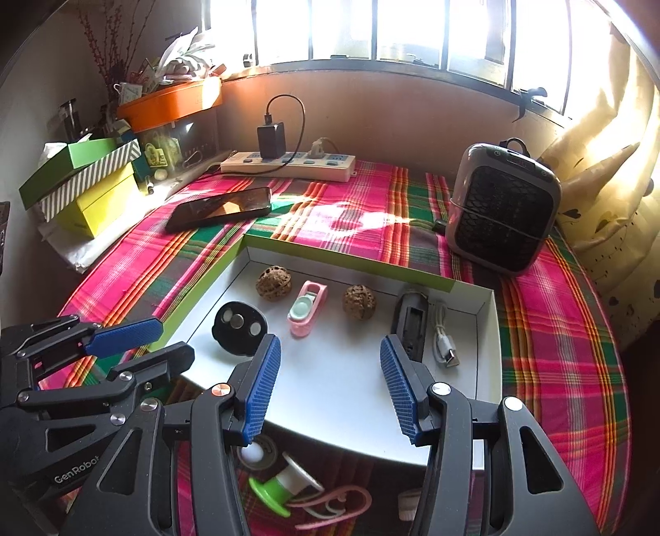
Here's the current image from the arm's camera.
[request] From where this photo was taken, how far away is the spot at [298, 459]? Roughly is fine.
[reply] 13 centimeters
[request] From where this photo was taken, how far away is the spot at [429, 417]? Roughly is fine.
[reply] 7 centimeters
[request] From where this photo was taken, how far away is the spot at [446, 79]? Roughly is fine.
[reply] 33 centimeters
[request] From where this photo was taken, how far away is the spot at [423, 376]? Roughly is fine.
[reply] 9 centimeters
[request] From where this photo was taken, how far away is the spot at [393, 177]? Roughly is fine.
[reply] 42 centimeters
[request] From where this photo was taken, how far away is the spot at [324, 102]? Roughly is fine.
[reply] 45 centimeters
